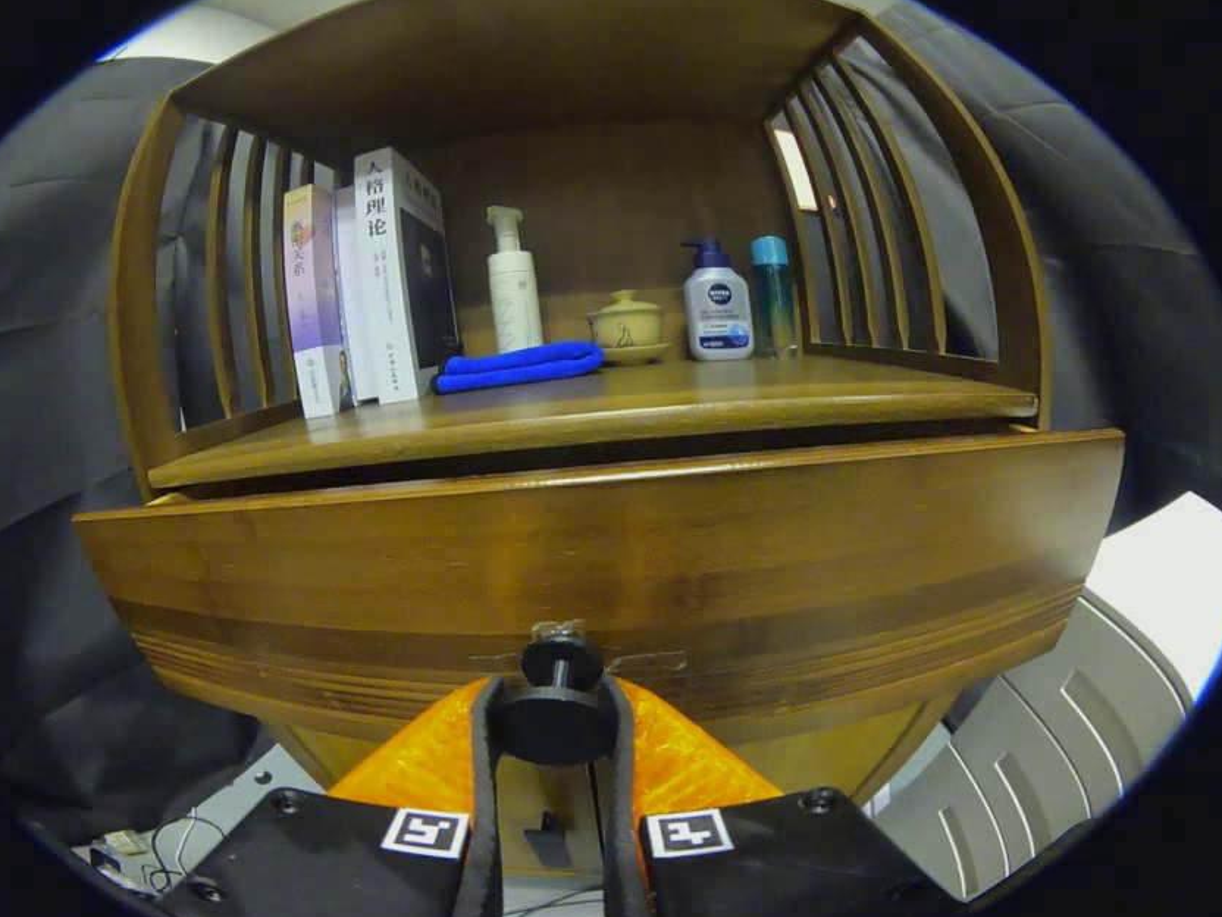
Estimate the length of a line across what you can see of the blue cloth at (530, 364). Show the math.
True size ≈ 13.1 cm
Edges: (435, 378), (601, 354)
Apparent size = √((601 − 435)² + (378 − 354)²) = 168 px
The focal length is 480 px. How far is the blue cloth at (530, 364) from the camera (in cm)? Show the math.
Depth = focal length × true size ÷ apparent size = 480 × 13.1 ÷ 168 = 37.4 cm
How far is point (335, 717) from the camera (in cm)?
18.1
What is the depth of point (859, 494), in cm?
13.4
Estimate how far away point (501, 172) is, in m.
0.42
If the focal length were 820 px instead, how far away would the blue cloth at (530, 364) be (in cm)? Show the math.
Depth = focal length × true size ÷ apparent size = 820 × 13.1 ÷ 168 = 63.9 cm
